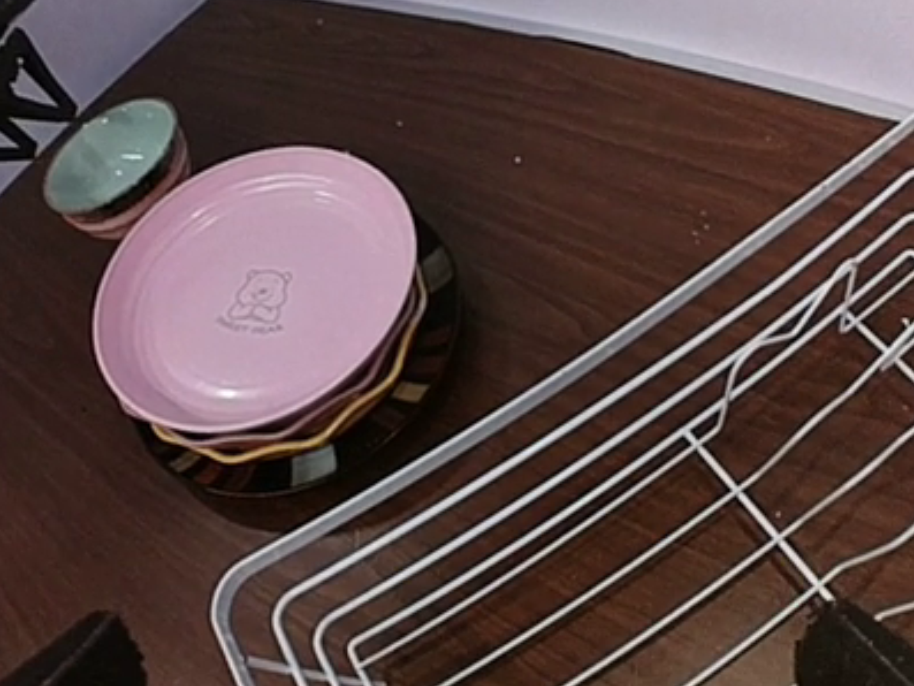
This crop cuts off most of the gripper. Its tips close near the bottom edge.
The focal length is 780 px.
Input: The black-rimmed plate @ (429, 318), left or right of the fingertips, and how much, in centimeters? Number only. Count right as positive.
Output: -2.1
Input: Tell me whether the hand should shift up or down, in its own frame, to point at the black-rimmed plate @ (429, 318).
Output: down
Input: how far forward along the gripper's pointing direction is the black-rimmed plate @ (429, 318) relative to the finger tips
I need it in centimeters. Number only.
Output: 33.0
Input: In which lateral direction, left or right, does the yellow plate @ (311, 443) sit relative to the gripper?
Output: left
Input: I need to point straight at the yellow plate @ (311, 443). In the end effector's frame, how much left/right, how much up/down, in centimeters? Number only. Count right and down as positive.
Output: -7.9, 16.2
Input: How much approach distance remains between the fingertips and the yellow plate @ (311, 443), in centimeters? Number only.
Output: 25.5
